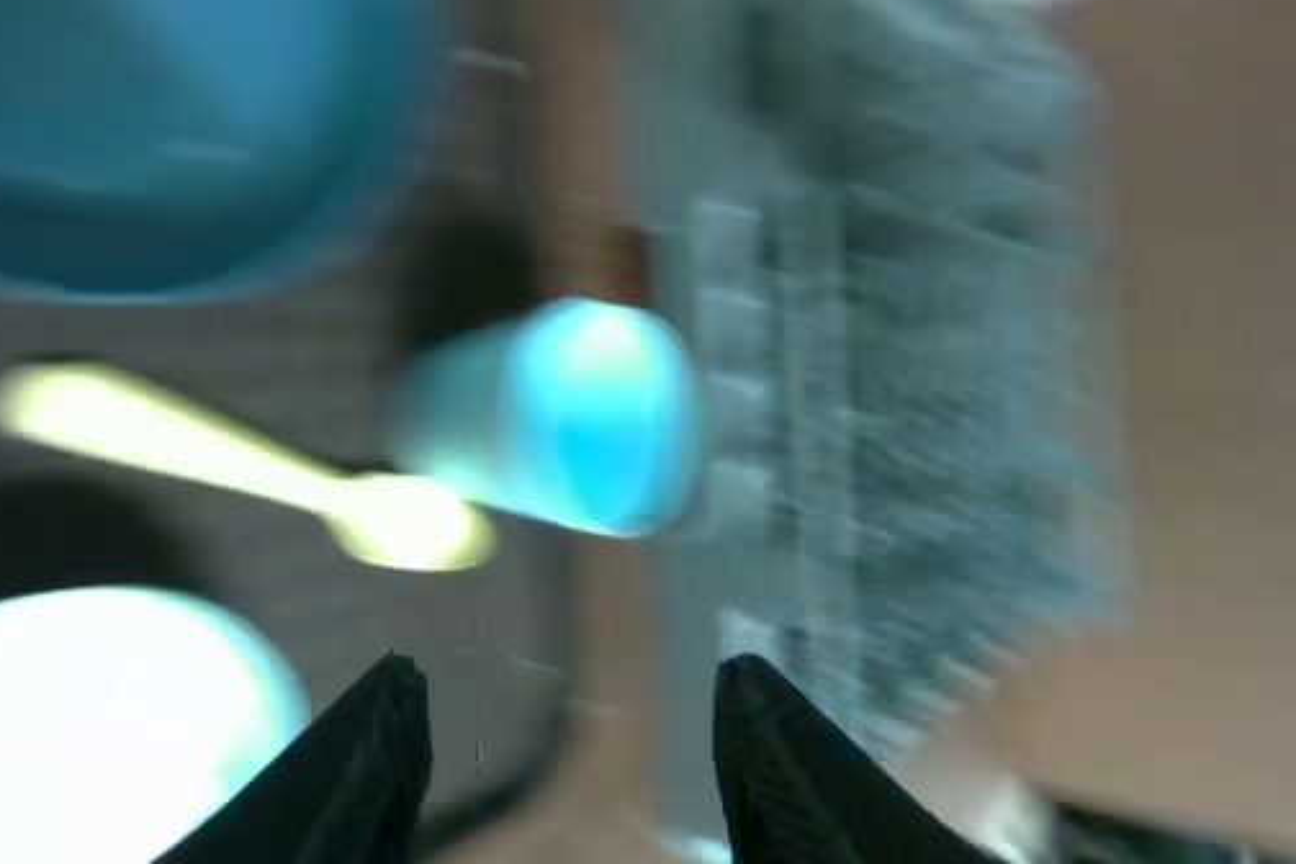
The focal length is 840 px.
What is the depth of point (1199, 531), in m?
0.751
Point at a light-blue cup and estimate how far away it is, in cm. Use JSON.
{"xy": [572, 415], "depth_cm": 31.7}
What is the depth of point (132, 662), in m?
0.226
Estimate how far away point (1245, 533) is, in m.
0.727
